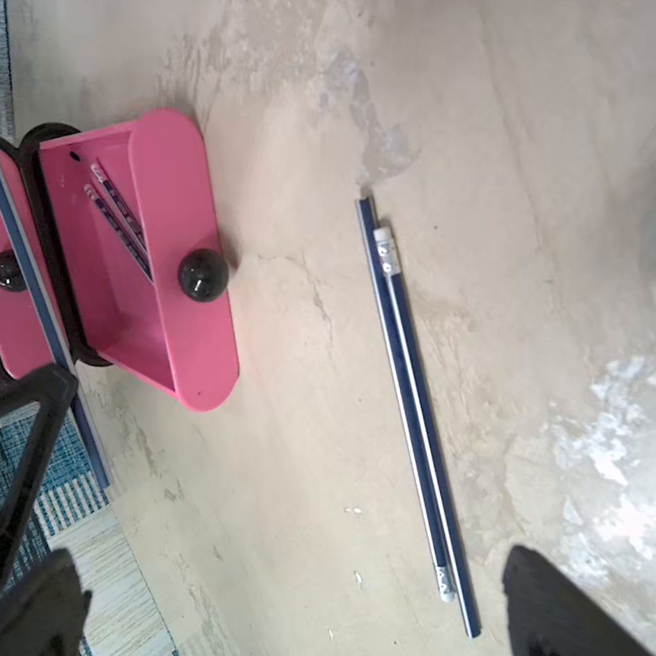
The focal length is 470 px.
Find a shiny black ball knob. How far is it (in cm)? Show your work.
Location: (204, 272)
Opposite edges: (198, 300), (208, 249)
Size in pixels = √((208 − 198)² + (300 − 249)²) = 52 px
Physical size ≈ 2.9 cm
Depth = focal length × physical size / size in pixels = 470 × 2.9 / 52 = 26.2 cm
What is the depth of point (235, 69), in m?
0.25
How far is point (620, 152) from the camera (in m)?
0.14
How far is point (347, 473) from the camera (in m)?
0.28
